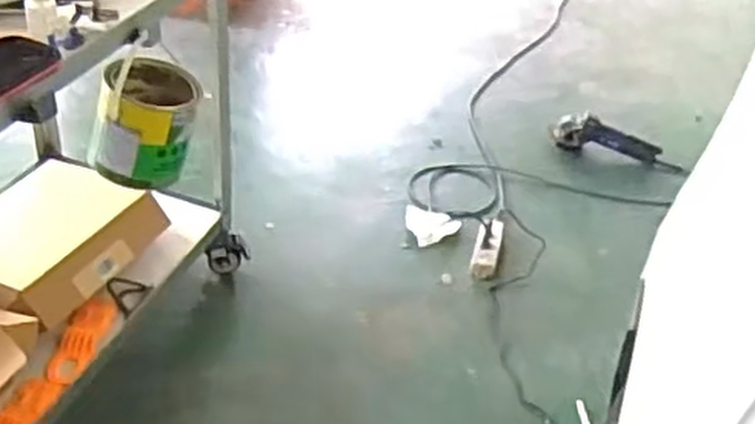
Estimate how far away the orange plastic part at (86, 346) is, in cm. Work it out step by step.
Edge pixels: (106, 300), (55, 382)
Real size ≈ 17.8 cm
Size in the image = √((106 − 55)² + (382 − 300)²) = 97 px
Focal length ≈ 890 px
Depth = focal length × real size / size in the image = 890 × 17.8 / 97 = 163.3 cm
